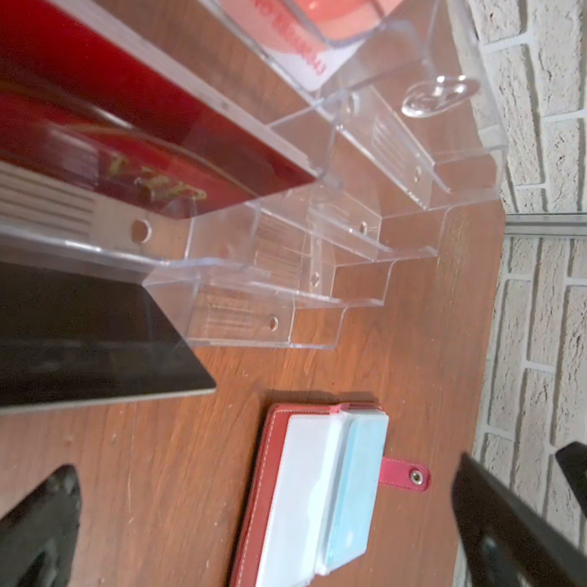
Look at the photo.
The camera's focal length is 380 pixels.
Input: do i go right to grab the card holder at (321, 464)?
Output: yes
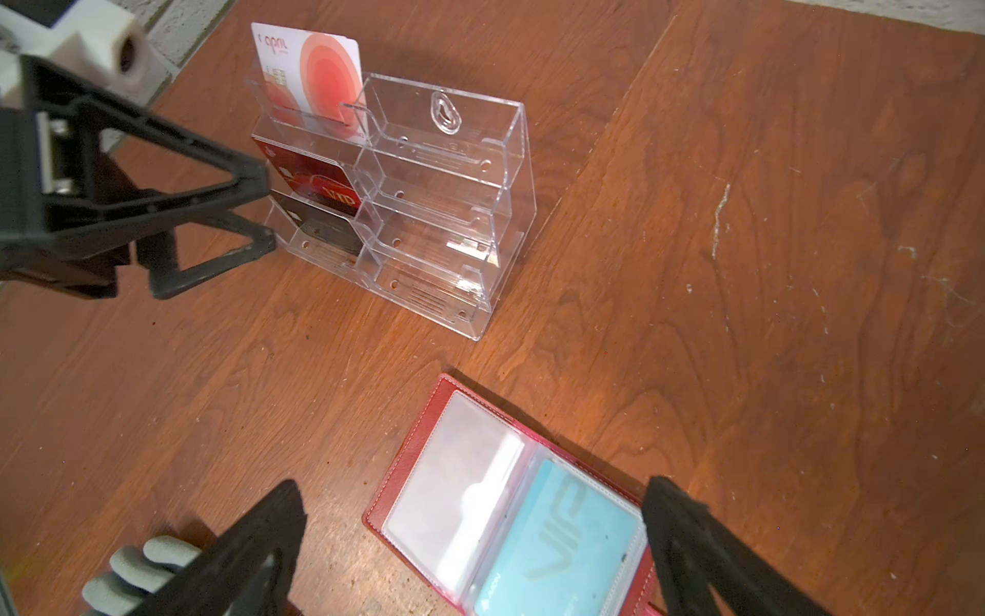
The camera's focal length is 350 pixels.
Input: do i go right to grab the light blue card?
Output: yes
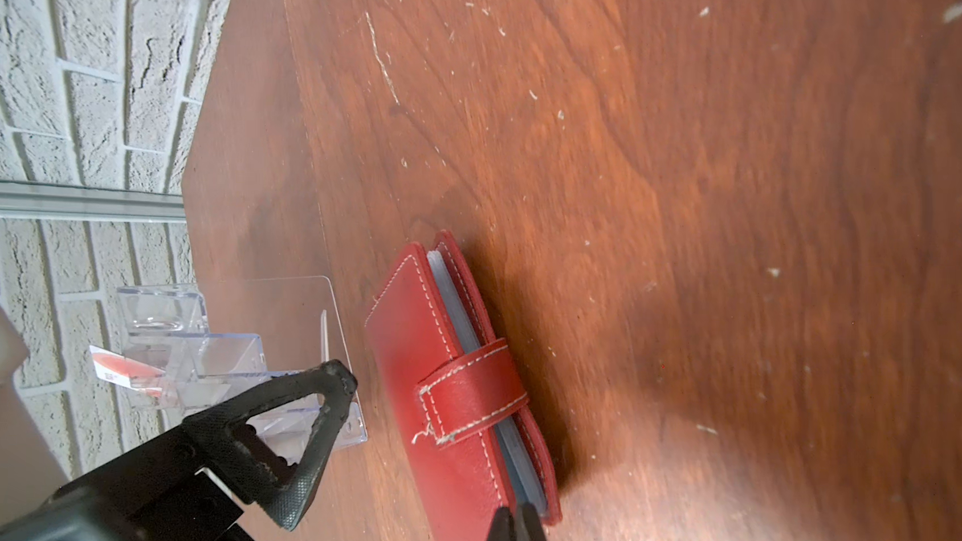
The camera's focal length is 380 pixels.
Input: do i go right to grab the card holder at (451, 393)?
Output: no
